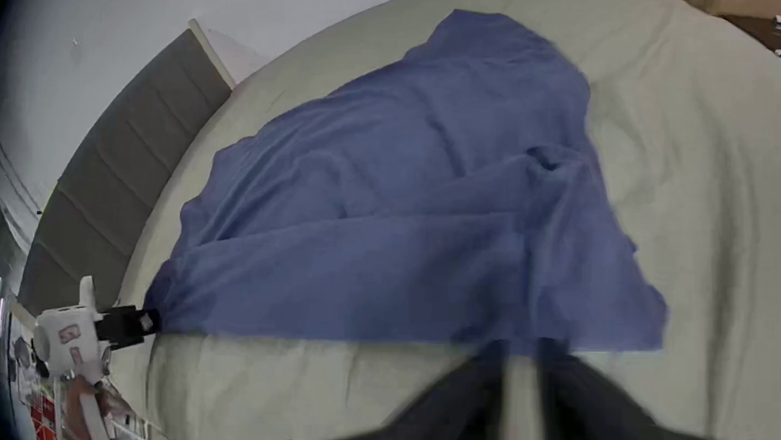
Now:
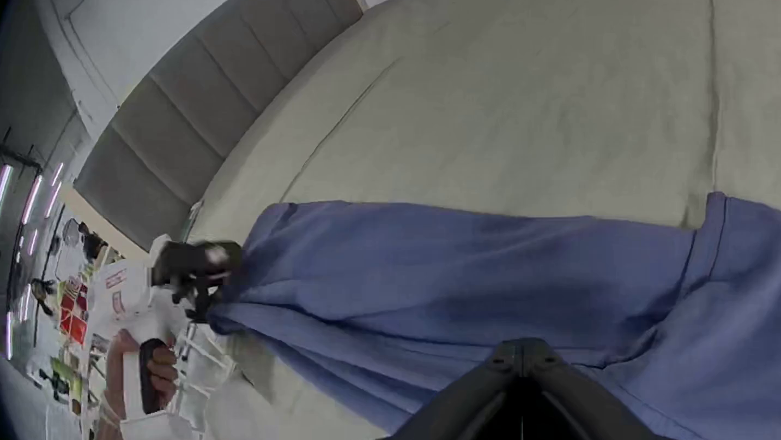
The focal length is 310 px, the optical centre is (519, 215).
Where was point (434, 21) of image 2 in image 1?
[272, 96]
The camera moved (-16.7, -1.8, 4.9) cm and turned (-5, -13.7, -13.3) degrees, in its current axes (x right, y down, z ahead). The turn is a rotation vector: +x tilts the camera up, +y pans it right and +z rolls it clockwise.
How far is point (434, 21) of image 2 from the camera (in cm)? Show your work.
In image 1: (272, 96)
Lens distortion: too large to triangulate
Depth ~ 56.1 cm
